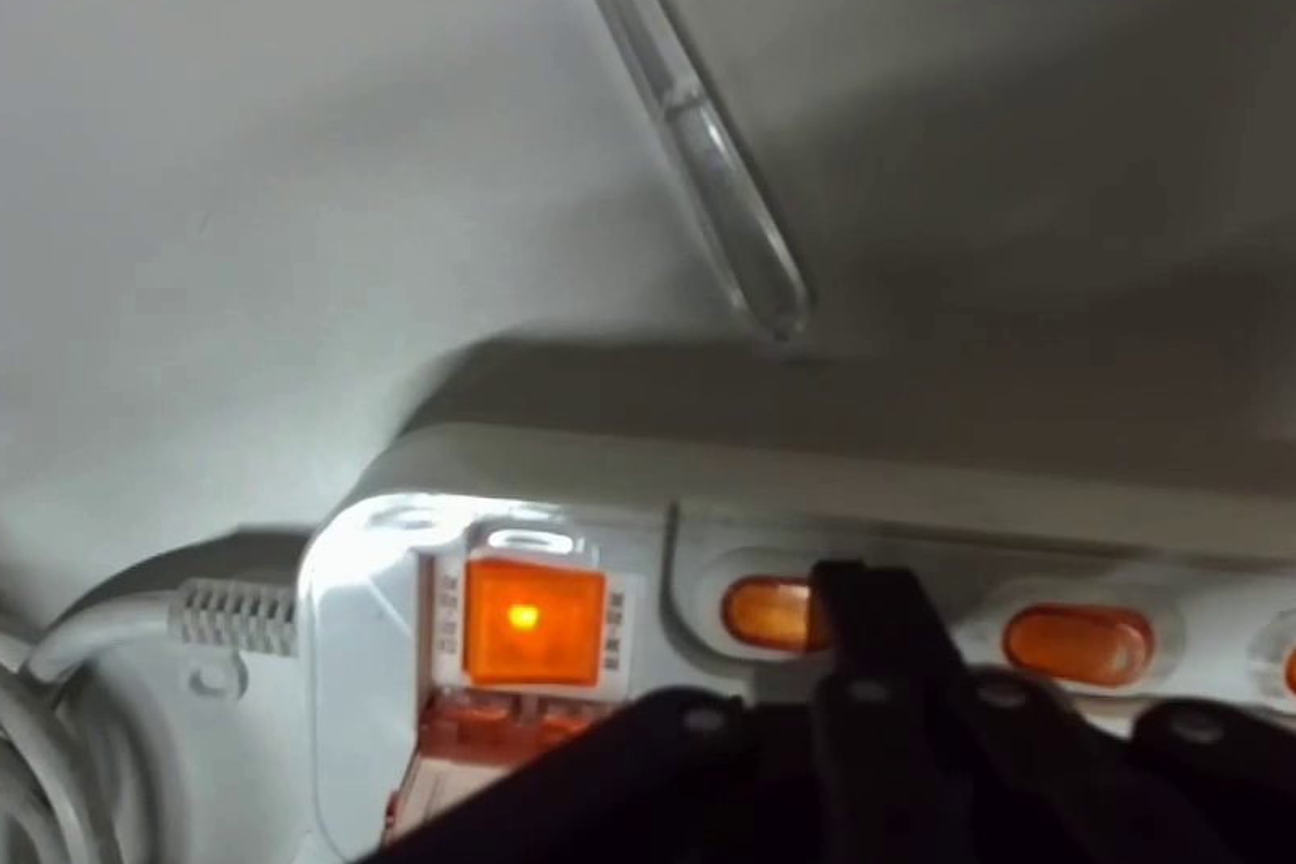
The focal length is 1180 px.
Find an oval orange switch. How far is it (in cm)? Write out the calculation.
Location: (1077, 642)
Edges: (1003, 641), (1152, 648)
Size in pixels = sqrt((1152 - 1003)^2 + (648 - 641)^2) = 149 px
Real size ≈ 2.2 cm
Distance = focal length * real size / size in pixels = 1180 * 2.2 / 149 = 17.4 cm
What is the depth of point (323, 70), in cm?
18.7
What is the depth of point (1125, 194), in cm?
18.8
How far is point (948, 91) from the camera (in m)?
0.18
